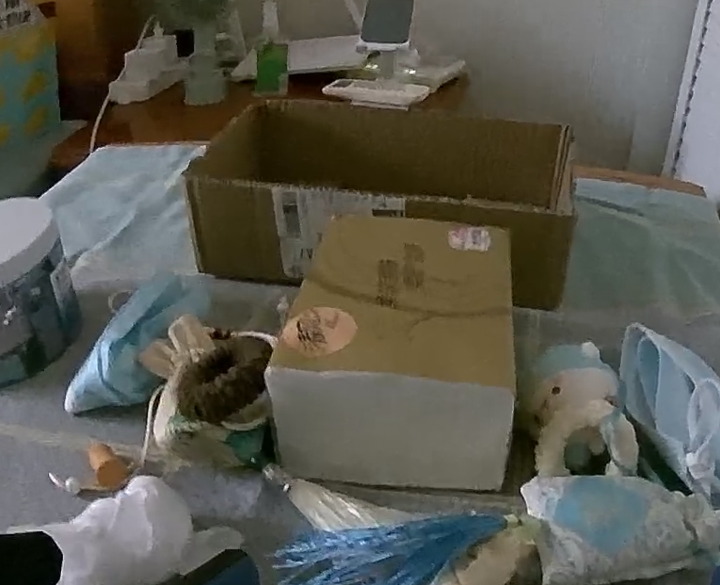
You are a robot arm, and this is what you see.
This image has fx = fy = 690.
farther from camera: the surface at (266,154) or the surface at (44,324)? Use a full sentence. For the surface at (266,154) versus the surface at (44,324), the deeper object is the surface at (266,154).
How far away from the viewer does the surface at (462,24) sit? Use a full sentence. The surface at (462,24) sits 1041 mm from the camera.
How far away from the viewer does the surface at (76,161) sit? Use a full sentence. From where the picture was taken, the surface at (76,161) is about 835 mm away.
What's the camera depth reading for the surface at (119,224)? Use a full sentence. The surface at (119,224) lies at roughly 512 mm from the camera.
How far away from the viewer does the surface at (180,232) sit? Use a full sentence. The camera is separated from the surface at (180,232) by 496 mm.
